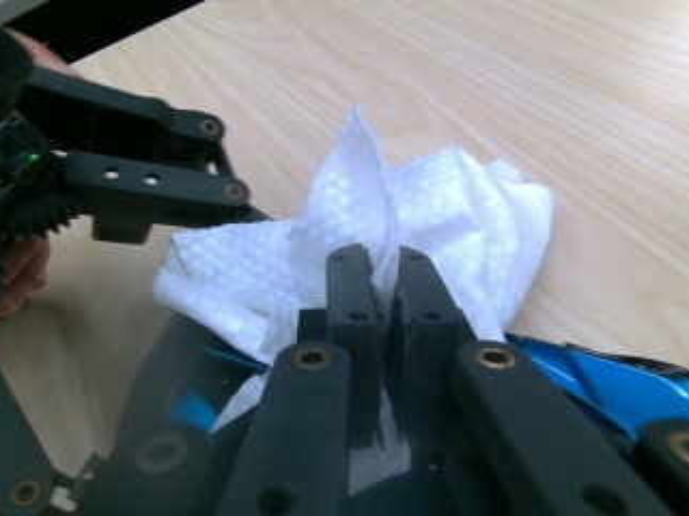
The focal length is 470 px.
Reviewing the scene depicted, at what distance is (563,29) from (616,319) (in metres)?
0.168

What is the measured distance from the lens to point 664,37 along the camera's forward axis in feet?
0.713

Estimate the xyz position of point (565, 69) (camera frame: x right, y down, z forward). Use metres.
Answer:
(0.102, -0.087, 0.217)

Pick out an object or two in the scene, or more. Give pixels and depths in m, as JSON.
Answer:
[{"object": "wipe", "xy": [438, 203], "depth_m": 0.120}]

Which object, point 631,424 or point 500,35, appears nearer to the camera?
point 631,424

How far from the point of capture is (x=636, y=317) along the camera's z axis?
0.458 feet

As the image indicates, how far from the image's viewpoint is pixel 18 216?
0.368 ft

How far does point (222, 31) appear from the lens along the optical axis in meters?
0.311

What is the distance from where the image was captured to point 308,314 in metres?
0.082

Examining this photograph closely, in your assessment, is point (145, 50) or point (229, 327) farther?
point (145, 50)

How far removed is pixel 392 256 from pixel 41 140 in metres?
0.089

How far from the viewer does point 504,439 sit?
0.053 metres

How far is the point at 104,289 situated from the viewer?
0.188m

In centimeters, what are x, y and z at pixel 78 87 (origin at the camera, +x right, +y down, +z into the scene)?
(-7.0, -4.5, 12.1)

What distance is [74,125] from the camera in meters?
0.128

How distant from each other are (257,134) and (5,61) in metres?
0.158

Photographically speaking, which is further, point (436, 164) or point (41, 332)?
point (41, 332)

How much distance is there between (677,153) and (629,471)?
16.7 centimetres
